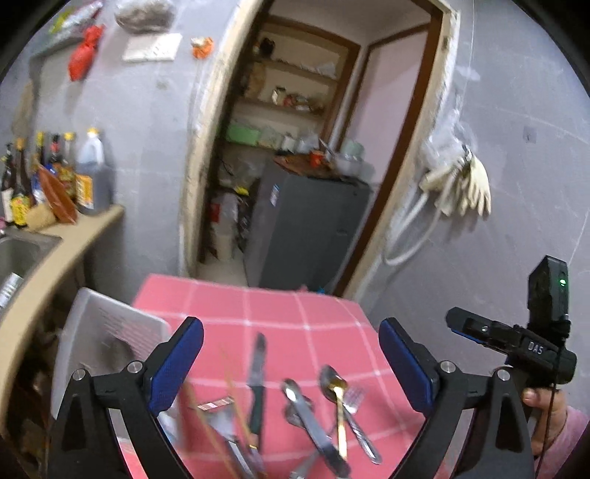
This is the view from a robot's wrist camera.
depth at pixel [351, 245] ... 1.330 meters
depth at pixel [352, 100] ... 1.462 meters
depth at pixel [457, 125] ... 0.560 meters
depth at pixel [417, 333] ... 0.741 meters
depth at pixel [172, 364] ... 0.075 meters
